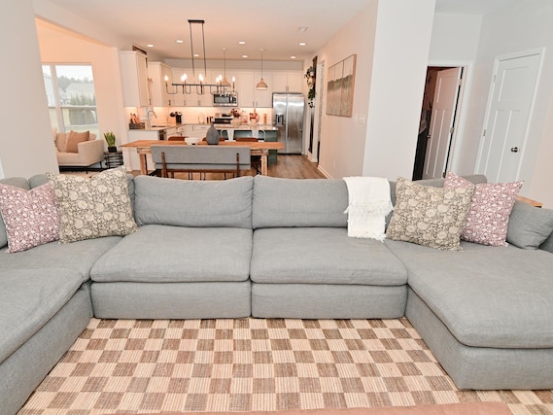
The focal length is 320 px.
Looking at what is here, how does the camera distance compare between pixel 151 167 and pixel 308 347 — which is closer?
pixel 308 347

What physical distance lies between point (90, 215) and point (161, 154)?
2503 millimetres

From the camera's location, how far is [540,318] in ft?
4.99

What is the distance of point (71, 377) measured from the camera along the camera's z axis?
1.61 m

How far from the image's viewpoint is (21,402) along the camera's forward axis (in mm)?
1417

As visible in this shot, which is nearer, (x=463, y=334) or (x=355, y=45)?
(x=463, y=334)

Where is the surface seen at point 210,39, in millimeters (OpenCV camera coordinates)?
(-1348, -3418, 6499)

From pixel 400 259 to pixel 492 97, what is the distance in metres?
3.67

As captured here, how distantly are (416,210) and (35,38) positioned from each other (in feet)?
15.0

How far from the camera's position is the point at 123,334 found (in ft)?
6.30

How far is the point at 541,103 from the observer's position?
3628 mm

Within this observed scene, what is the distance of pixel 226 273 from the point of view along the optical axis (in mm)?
1929

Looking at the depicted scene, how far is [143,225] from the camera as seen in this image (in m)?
2.48

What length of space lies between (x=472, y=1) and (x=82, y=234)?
16.3ft

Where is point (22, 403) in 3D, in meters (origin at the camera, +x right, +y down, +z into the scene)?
(-1.15, 0.89, 1.43)

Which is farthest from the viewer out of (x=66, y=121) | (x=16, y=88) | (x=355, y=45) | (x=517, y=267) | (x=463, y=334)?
(x=66, y=121)

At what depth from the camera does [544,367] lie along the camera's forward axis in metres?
1.58

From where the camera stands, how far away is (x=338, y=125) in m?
5.67

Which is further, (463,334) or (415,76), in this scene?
(415,76)

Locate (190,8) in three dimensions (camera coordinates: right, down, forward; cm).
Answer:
(-116, -270, 432)

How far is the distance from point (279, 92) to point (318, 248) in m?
8.34

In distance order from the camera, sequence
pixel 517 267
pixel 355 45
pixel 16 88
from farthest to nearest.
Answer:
pixel 355 45 → pixel 16 88 → pixel 517 267

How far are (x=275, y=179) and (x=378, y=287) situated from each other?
3.71 feet
